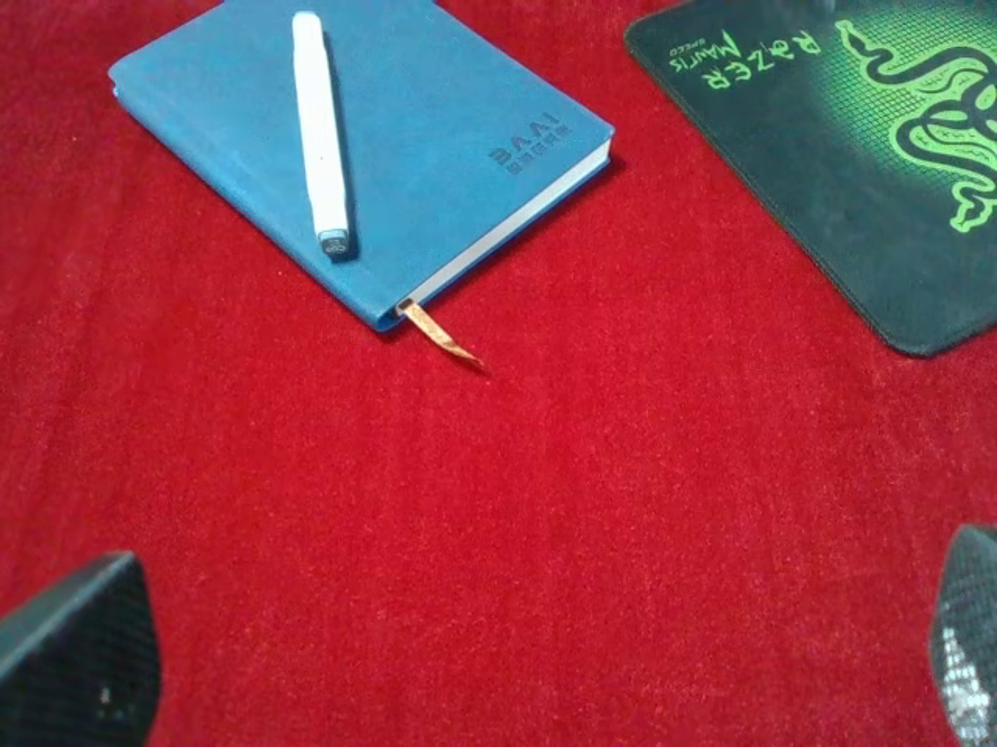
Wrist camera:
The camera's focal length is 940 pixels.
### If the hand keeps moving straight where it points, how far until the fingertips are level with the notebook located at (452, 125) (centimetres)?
37 centimetres

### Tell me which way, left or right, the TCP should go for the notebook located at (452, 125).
left

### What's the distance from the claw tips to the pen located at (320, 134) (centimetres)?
36 centimetres

